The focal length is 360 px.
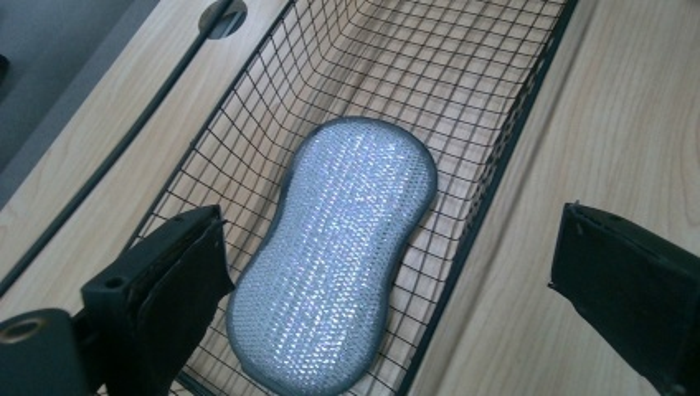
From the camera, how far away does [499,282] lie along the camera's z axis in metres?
0.207

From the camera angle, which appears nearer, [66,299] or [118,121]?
[66,299]

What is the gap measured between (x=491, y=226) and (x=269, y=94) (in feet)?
0.626

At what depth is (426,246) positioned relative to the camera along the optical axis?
221 millimetres

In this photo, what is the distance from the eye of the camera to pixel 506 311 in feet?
0.663

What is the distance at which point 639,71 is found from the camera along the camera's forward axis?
23.1 centimetres

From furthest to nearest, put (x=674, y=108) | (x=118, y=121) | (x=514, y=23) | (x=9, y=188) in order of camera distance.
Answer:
1. (x=9, y=188)
2. (x=118, y=121)
3. (x=514, y=23)
4. (x=674, y=108)

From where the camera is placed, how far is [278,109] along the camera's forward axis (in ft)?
0.912

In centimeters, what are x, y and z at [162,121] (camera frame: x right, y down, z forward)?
(-15.8, -6.5, 30.1)

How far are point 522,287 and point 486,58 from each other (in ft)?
0.525

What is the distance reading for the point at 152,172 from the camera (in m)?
0.286

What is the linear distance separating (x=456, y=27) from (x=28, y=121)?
1.479 metres

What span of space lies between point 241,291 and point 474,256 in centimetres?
14.1

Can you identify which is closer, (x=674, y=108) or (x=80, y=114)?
(x=674, y=108)

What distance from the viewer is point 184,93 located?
0.305 metres

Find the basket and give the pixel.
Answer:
(496, 165)

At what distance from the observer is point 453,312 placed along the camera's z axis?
20.8 centimetres

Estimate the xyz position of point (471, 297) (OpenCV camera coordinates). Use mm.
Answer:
(70, 58, 208)
